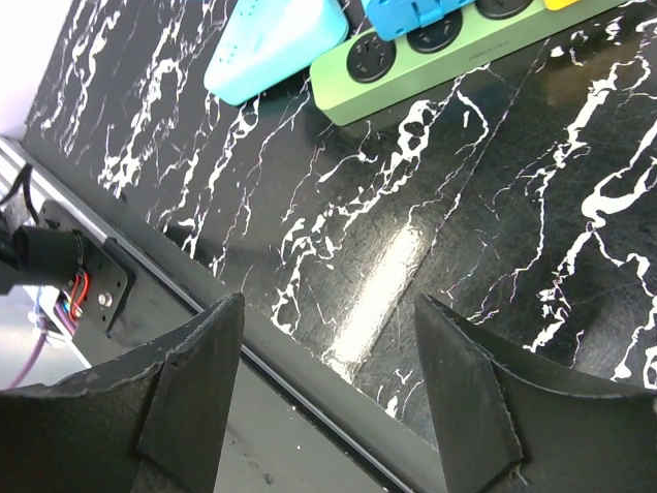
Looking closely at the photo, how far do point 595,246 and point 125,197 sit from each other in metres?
0.43

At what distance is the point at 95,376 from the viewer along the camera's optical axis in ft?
0.25

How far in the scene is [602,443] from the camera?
1.98 inches

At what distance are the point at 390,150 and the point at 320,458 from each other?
228mm

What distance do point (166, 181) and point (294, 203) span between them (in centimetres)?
15.9

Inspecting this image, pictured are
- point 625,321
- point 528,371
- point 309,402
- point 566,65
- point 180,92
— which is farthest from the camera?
point 180,92

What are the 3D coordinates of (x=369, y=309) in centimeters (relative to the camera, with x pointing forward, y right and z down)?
(28.8, 2.9, 4.5)

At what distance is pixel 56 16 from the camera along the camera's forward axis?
56.0cm

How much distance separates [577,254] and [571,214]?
2.4cm

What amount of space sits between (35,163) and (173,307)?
34.6 centimetres

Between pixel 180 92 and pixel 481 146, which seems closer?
pixel 481 146

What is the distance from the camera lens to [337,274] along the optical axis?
304 mm

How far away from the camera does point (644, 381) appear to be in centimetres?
20.9

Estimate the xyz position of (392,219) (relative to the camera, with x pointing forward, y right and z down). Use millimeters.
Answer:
(288, 45, -19)

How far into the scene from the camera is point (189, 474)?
9.3 cm

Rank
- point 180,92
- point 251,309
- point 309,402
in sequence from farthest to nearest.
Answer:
1. point 180,92
2. point 251,309
3. point 309,402

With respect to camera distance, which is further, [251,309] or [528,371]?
[251,309]

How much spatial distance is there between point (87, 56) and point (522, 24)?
1.671ft

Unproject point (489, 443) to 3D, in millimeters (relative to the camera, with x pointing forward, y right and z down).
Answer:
(79, 32, 39)

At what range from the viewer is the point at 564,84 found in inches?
9.67

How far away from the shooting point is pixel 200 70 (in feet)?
1.33

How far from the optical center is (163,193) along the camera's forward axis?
0.41 metres
